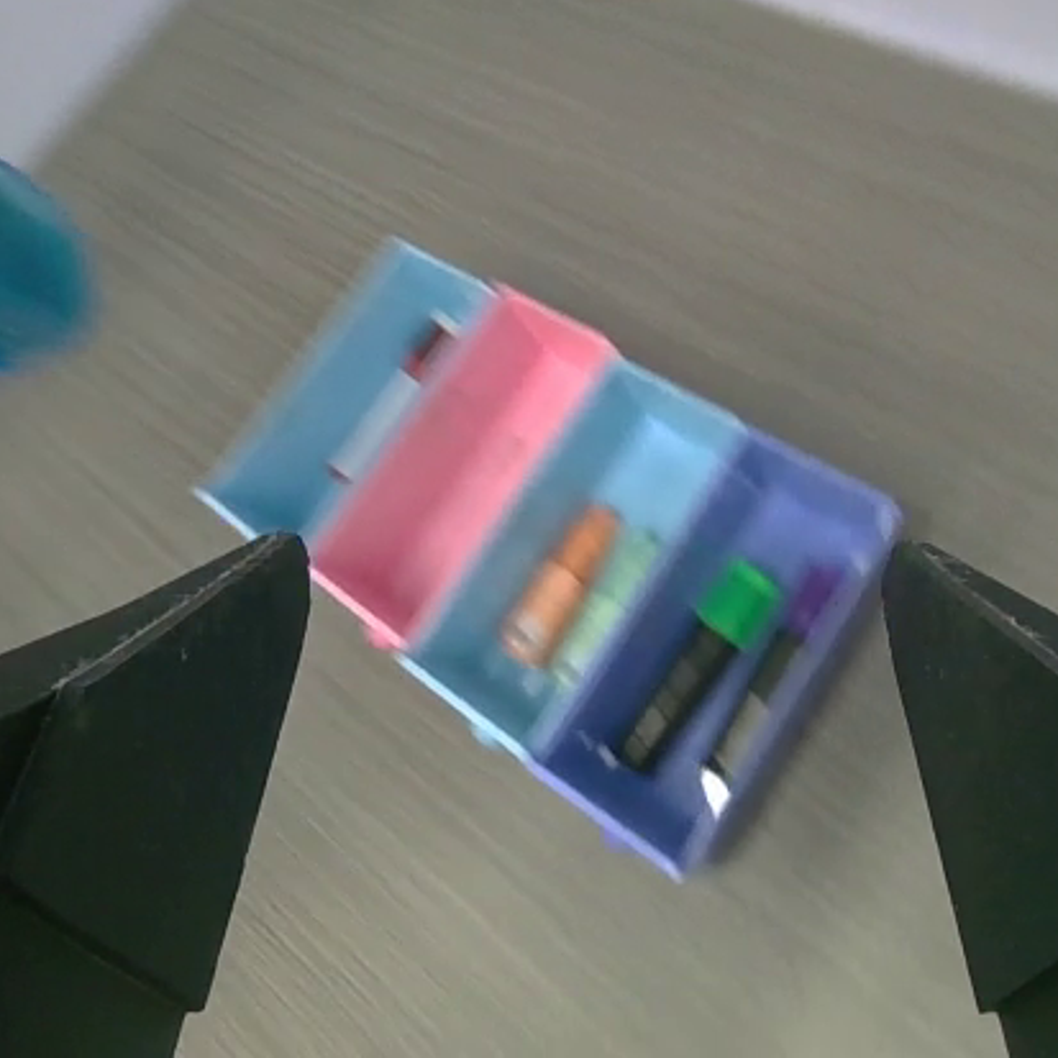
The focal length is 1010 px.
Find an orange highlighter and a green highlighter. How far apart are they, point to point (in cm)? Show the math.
Orange highlighter: at (534, 634), depth ≈ 48.1 cm
Green highlighter: at (739, 608), depth ≈ 45.4 cm
Gap across the image ≈ 9.6 cm
Depth gap = 48.1 - 45.4 = 2.7 cm
Distance = sqrt(gap across the image^2 + depth gap^2) = sqrt(9.6^2 + 2.7^2) = 10.0 cm
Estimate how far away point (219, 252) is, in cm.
66.5
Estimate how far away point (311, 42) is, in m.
0.718
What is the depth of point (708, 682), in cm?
45.0
